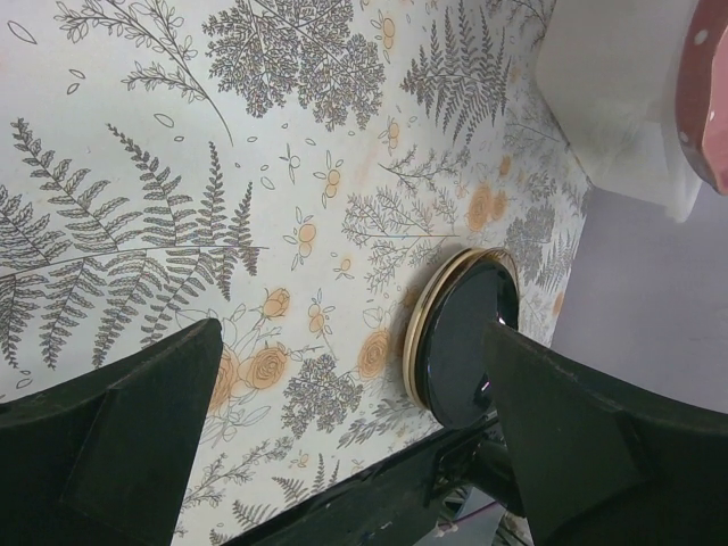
Prompt: Quick check: fingertips to the pink dotted plate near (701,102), along the approach axis, how far? Answer in a sentence.
Response: The axial distance from the jaws to the pink dotted plate is 141 millimetres.

Prompt: Determine if the pink dotted plate is positioned left of the end effector. Return a boolean.
Response: false

